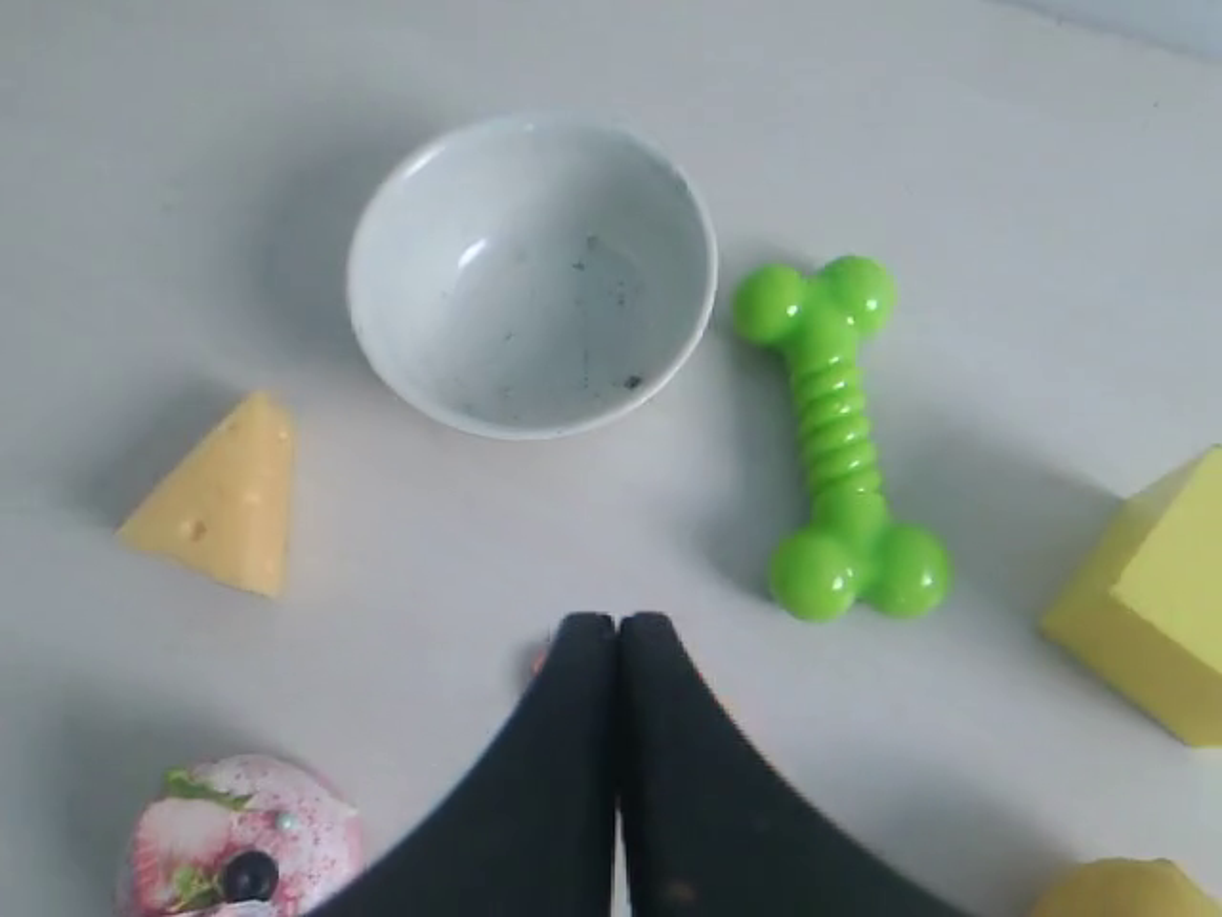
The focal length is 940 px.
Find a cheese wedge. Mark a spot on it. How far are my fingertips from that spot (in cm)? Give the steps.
Where the fingertips would meet: pixel (620, 685), depth ≈ 12.0 cm
Cheese wedge: pixel (214, 516), depth ≈ 31.9 cm
Forward = object depth − fingertip depth = 31.9 − 12.0 = 19.9 cm
Right of the fingertips ≈ -13.4 cm
Down from the fingertips ≈ -0.2 cm
Total distance = √(forward² + right² + down²) = √(19.9² + (-13.4)² + (-0.2)²) = 24.0 cm
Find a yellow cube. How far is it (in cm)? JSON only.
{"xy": [1138, 612], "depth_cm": 27.0}
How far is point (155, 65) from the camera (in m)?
0.429
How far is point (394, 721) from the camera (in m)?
0.325
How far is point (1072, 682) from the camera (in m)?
0.319
